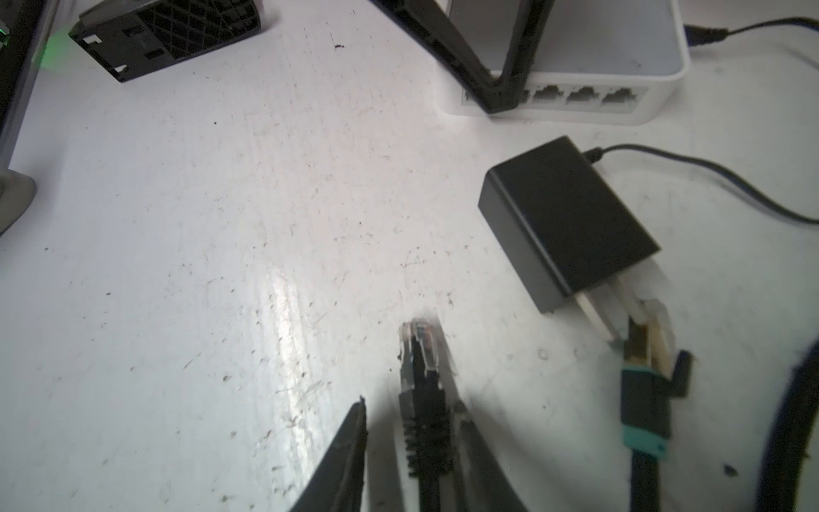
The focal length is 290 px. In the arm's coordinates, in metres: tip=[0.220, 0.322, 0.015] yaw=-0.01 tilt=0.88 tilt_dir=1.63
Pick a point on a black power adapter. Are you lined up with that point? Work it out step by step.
Black power adapter: pixel (567, 222)
Going straight down, the gripper lands at: (404, 416)
Offset right in the picture ≈ 0.055 m
Offset up in the picture ≈ 0.055 m
Picture right, in the arm's axes = (cos(yaw), sin(yaw)) = (cos(-0.01), sin(-0.01)) = (1.000, -0.010)
Picture up, in the arm's axes = (-sin(yaw), cos(yaw)) = (0.010, 1.000)
Move = offset right · picture right + offset up · picture up = 0.055 · (1.000, -0.010) + 0.055 · (0.010, 1.000) = (0.056, 0.054) m
Target = tip + move = (0.220, 0.322) + (0.056, 0.054) = (0.276, 0.376) m
Distance to move = √(0.056² + 0.054²) = 0.078 m
Lined up (within 0.02 m)? 0.078 ≥ 0.02, so no
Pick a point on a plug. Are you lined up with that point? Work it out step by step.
Plug: pixel (421, 354)
Going straight down, the gripper lands at: (404, 416)
Offset right in the picture ≈ 0.006 m
Offset up in the picture ≈ 0.018 m
Picture right, in the arm's axes = (cos(yaw), sin(yaw)) = (cos(-0.01), sin(-0.01)) = (1.000, -0.010)
Picture up, in the arm's axes = (-sin(yaw), cos(yaw)) = (0.010, 1.000)
Move = offset right · picture right + offset up · picture up = 0.006 · (1.000, -0.010) + 0.018 · (0.010, 1.000) = (0.006, 0.018) m
Target = tip + move = (0.220, 0.322) + (0.006, 0.018) = (0.226, 0.340) m
Distance to move = √(0.006² + 0.018²) = 0.019 m
Lined up (within 0.02 m)? 0.019 < 0.02, so yes
